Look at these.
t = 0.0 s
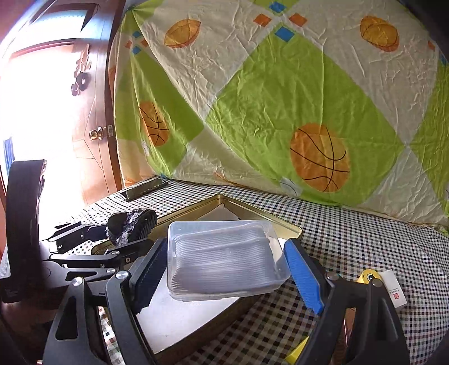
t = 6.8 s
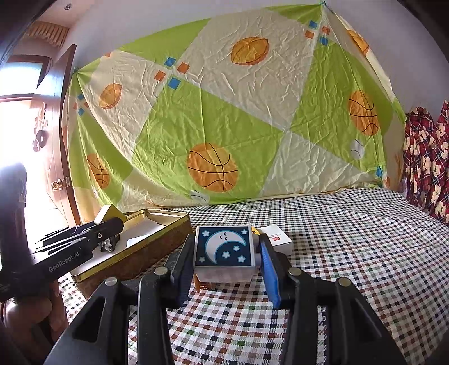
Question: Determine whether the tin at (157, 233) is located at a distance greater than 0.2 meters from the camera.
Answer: Yes.

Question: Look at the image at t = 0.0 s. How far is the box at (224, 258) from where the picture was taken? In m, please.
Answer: 0.107

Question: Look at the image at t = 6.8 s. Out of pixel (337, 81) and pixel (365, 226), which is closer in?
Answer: pixel (365, 226)

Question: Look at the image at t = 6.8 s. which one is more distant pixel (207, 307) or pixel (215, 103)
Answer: pixel (215, 103)

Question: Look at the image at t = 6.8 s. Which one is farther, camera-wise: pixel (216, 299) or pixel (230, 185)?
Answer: pixel (230, 185)

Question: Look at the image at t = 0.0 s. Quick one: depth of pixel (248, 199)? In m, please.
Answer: 0.454

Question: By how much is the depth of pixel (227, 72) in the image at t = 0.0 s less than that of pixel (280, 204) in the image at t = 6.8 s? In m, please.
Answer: 0.133

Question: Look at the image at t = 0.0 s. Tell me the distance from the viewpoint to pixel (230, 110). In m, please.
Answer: 0.398

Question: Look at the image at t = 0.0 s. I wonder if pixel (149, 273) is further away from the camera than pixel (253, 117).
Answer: No.

